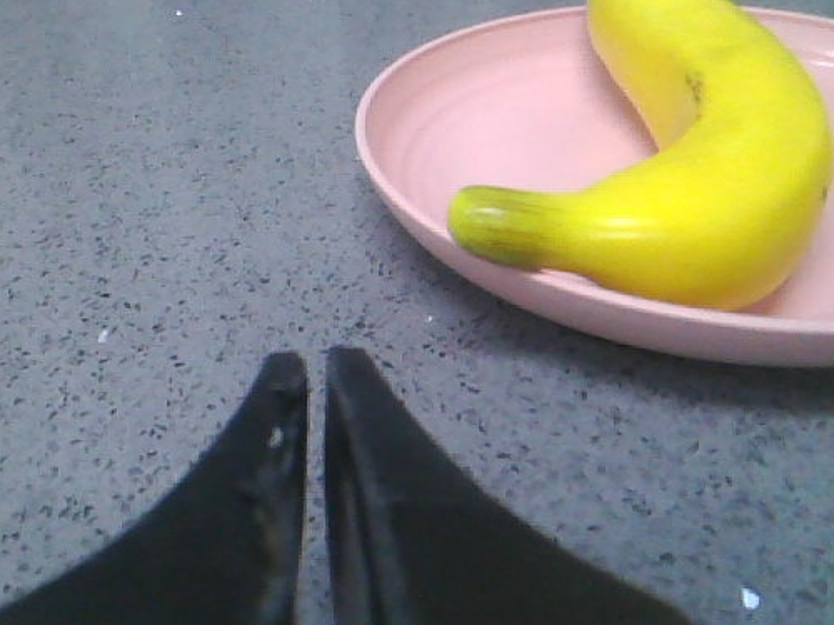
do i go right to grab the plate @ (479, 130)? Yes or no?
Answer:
yes
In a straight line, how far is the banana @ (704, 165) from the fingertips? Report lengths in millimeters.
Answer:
approx. 131 mm
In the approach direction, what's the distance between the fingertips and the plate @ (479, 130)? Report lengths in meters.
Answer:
approx. 0.194 m
